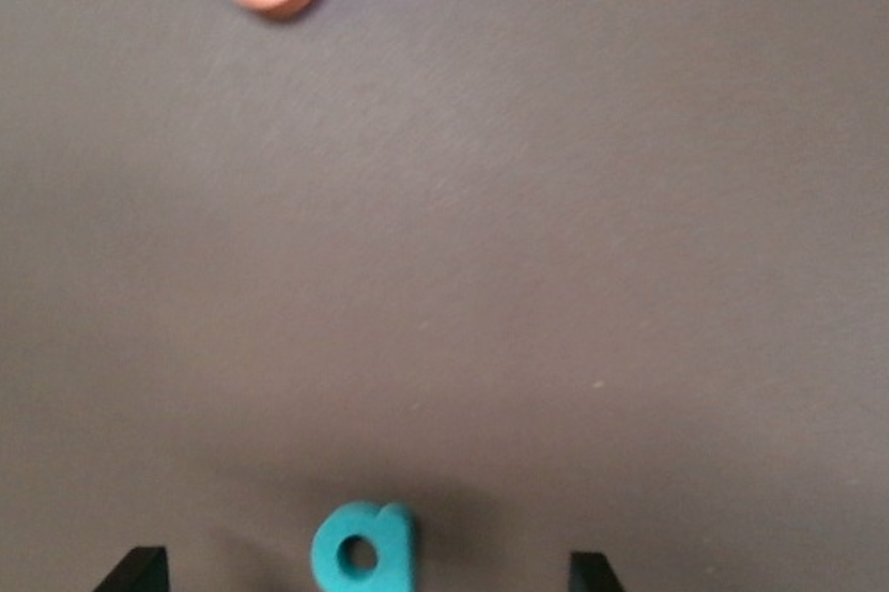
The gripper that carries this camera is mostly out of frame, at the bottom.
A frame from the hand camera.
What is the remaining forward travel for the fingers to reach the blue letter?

0.5 cm.

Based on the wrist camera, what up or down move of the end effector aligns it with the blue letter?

0.7 cm down.

